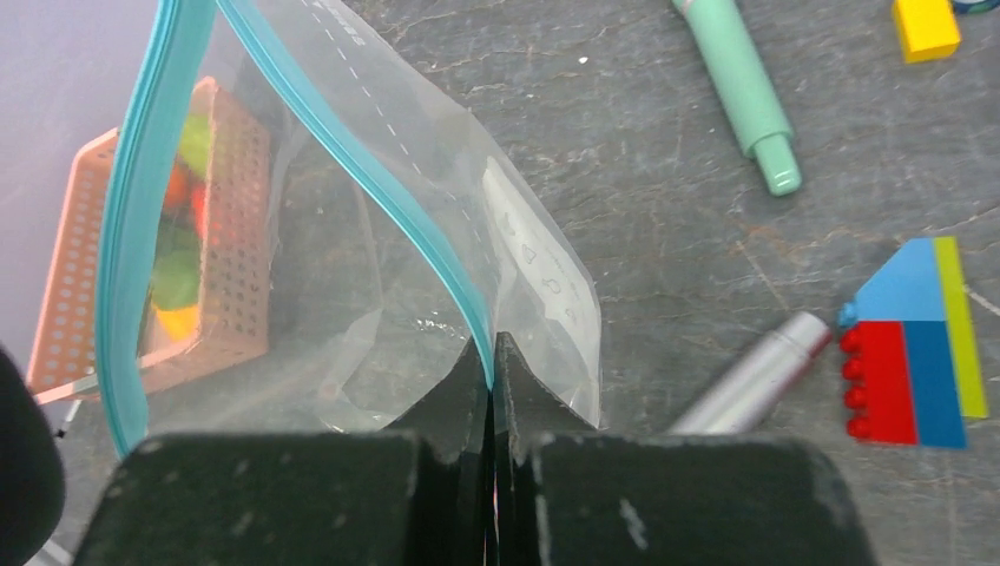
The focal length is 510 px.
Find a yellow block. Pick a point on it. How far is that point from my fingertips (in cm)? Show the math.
Where the fingertips would meet: at (492, 342), depth ≈ 15.0 cm
Yellow block: at (946, 247), depth ≈ 27.3 cm
Ahead = object depth - fingertip depth = 27.3 - 15.0 = 12.3 cm
Right of the fingertips ≈ 24.5 cm
Down from the fingertips ≈ -3.7 cm
Distance = √(ahead² + right² + down²) = √(12.3² + 24.5² + (-3.7)²) = 27.7 cm
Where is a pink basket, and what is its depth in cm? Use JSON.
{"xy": [227, 341], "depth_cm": 47.9}
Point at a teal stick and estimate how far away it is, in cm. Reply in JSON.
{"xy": [762, 129], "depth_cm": 33.6}
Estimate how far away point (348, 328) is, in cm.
45.8
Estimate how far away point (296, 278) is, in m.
0.499
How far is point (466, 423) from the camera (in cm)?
8.2
